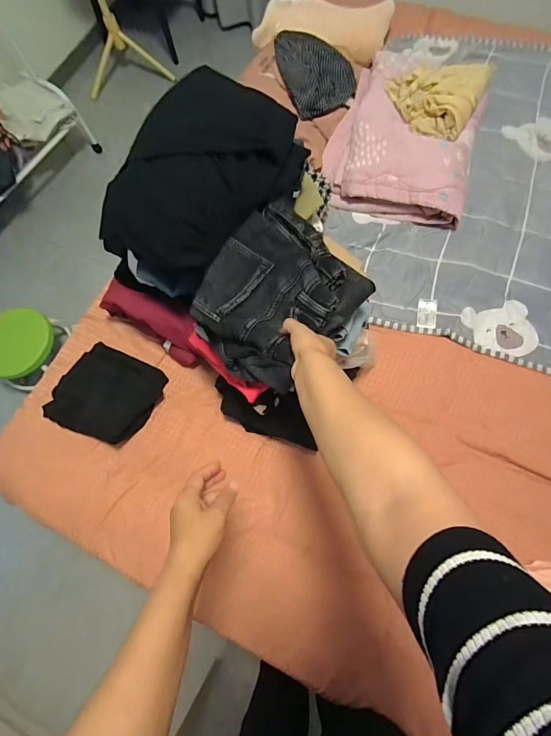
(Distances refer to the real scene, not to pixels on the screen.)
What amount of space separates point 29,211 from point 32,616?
1628mm

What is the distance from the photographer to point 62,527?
29.58 inches

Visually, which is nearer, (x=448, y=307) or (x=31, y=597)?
(x=448, y=307)

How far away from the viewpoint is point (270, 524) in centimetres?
73.8

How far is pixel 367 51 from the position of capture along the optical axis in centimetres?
105.7

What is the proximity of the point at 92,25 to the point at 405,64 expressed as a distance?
6.228 feet

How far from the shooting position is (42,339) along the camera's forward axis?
4.145ft

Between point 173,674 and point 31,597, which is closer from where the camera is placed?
point 173,674

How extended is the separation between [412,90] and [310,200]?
17.87 inches

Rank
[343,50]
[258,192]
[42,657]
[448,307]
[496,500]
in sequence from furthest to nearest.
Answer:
[42,657], [343,50], [448,307], [496,500], [258,192]

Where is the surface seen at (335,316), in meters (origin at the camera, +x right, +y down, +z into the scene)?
(0.093, -0.080, 0.569)

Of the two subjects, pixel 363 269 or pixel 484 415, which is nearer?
pixel 484 415

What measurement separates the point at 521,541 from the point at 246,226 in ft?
2.534

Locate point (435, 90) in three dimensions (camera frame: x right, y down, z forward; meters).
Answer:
(0.391, -0.677, 0.887)

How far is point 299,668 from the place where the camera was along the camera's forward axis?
657 millimetres

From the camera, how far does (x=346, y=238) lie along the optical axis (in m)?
0.911

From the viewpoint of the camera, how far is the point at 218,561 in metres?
0.730

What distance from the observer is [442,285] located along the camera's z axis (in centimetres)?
86.4

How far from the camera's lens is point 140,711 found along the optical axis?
0.305 m

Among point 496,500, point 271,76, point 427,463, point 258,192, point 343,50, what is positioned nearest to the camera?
point 427,463

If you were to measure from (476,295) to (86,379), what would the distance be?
894 millimetres

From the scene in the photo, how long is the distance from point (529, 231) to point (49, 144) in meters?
1.834

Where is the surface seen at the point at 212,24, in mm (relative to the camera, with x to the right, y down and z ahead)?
(-360, -1951, 2085)
